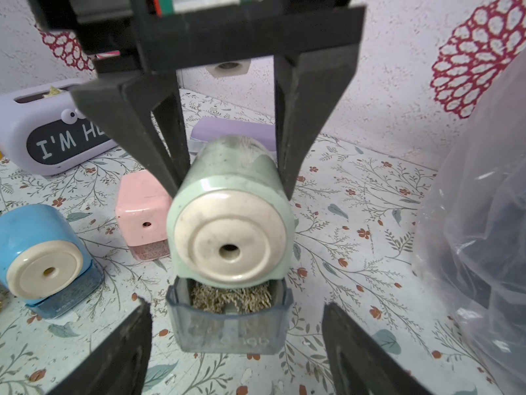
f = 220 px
Q: Q: in the end effector's frame, how should the end effector translate to align with the pale green round-topped sharpener? I need it in inches.
A: Left: 0.2 in, up: 1.7 in
Q: distance camera the pale green round-topped sharpener
I need it in inches.
A: 3.3 in
